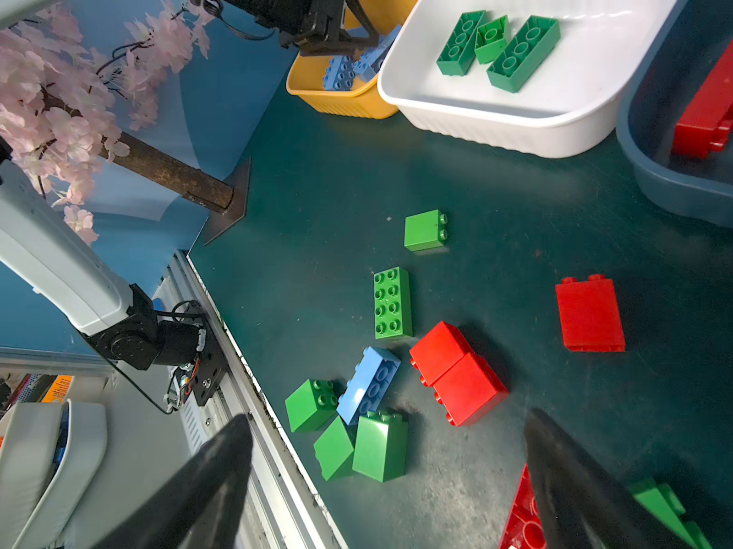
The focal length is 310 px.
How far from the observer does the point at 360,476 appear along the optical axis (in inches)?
11.60

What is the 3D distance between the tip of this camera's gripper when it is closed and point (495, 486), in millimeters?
183

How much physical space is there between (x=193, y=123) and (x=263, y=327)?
0.464m

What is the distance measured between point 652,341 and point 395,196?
0.259m

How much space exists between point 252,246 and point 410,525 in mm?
434

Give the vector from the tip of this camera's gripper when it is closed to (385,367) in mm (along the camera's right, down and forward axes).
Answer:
(15, 34, 189)

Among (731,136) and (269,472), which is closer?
(731,136)

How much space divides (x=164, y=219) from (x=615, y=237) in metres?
0.812

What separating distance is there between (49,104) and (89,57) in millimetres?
117

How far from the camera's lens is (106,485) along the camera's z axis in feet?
1.999

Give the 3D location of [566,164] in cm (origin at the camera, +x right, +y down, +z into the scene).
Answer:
(17.1, -8.8, 25.0)

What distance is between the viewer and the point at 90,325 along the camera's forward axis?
40.5 cm

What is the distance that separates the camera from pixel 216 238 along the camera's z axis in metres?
0.641

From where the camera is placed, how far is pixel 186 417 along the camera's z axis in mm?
507

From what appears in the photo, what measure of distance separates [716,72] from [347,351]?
353 mm

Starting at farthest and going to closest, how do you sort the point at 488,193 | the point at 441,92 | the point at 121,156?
the point at 121,156
the point at 441,92
the point at 488,193

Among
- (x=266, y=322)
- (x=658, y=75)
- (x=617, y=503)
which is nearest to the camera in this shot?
(x=617, y=503)

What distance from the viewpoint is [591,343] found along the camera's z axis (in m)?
0.187

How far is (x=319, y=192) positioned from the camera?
462 millimetres

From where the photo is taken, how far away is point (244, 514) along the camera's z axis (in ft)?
1.220

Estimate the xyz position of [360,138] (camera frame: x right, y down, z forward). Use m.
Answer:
(-0.008, -0.187, 0.438)

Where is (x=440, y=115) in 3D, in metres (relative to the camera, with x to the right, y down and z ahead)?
(0.071, -0.143, 0.282)

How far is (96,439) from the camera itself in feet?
2.107

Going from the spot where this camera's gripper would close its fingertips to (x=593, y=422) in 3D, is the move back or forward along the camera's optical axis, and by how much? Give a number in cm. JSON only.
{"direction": "forward", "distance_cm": 10.2}

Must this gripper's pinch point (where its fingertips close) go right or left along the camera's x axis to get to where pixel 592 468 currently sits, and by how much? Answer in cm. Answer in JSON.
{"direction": "right", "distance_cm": 4.7}

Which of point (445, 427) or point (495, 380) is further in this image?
point (445, 427)

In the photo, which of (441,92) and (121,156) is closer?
(441,92)
